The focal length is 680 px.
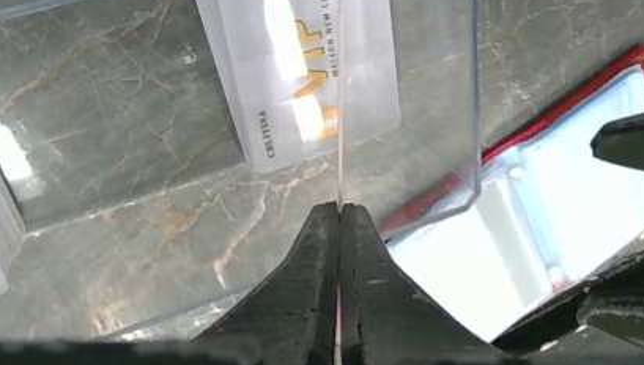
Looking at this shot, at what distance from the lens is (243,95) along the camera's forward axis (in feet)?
0.701

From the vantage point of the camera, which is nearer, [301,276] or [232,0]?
[301,276]

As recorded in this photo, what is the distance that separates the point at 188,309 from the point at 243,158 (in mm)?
68

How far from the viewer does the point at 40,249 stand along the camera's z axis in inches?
9.22

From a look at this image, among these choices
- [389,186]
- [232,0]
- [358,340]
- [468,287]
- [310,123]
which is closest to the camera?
[358,340]

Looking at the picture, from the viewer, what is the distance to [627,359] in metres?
0.033

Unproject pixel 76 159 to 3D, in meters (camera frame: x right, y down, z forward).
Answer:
(-0.078, -0.008, 0.222)

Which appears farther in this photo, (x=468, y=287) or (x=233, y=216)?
(x=468, y=287)

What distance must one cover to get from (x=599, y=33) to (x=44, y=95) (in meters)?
0.212

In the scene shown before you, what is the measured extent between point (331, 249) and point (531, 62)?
0.185 m

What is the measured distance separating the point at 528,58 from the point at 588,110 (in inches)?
1.53

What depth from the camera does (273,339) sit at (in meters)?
0.080

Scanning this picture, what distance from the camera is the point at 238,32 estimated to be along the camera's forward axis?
0.664 ft

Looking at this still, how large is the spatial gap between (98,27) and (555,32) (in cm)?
17.2

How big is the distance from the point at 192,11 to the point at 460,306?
18.4 cm

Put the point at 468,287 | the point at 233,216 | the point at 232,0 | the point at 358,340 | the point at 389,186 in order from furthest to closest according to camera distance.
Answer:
1. the point at 468,287
2. the point at 389,186
3. the point at 233,216
4. the point at 232,0
5. the point at 358,340

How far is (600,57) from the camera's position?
0.282 metres

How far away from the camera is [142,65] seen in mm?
213

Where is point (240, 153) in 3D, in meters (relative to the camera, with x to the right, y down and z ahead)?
(-0.029, -0.011, 0.243)

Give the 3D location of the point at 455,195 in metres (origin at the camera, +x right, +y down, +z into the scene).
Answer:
(0.056, 0.005, 0.284)

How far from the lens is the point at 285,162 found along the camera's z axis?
232 millimetres

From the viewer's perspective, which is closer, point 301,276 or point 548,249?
point 301,276

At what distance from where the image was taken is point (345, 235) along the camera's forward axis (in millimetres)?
123
